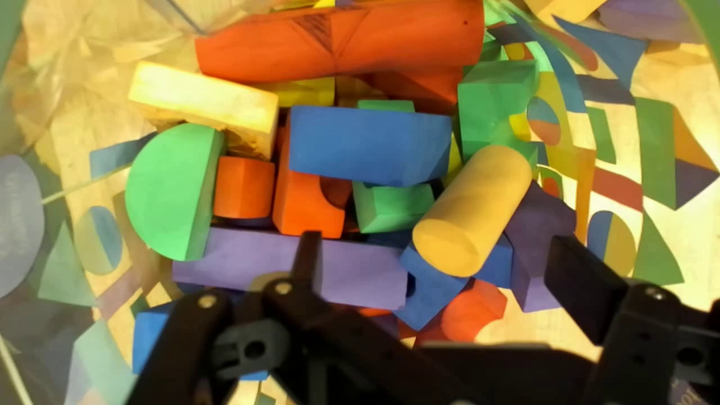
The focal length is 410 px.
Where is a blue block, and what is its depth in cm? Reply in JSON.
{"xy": [369, 144], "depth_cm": 21.8}
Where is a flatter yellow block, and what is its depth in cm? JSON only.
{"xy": [306, 93], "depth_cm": 26.0}
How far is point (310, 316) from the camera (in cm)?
10.0
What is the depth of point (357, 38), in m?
0.217
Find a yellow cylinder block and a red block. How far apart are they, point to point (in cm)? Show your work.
Yellow cylinder block: at (476, 208), depth: about 21.3 cm
Red block: at (342, 43), depth: about 21.8 cm
Gap in the image plane: about 11.2 cm
Depth gap = 21.8 - 21.3 = 0.5 cm
Straight-line distance = sqrt(gap in the image plane^2 + depth gap^2) = sqrt(11.2^2 + 0.5^2) = 11.2 cm
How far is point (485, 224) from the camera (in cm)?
20.7
